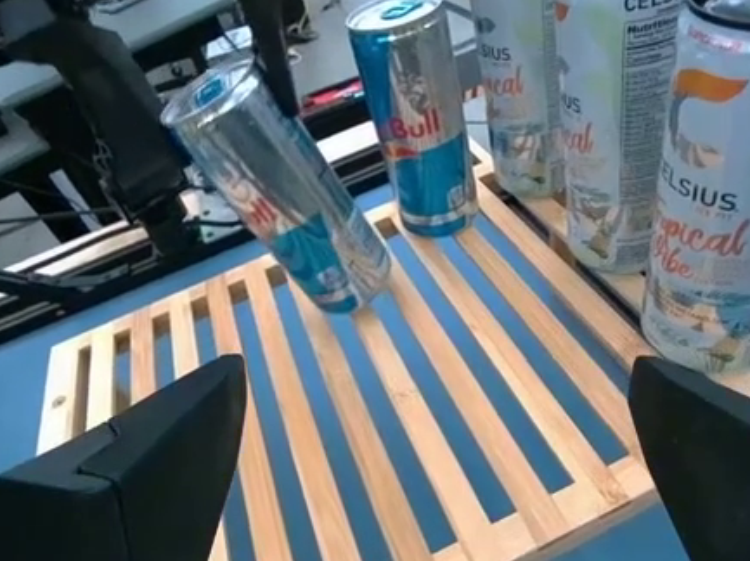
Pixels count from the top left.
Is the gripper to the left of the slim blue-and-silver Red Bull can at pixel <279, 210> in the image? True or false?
False.
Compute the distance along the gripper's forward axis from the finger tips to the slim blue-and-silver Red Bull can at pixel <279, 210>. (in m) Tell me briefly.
0.175 meters forward.
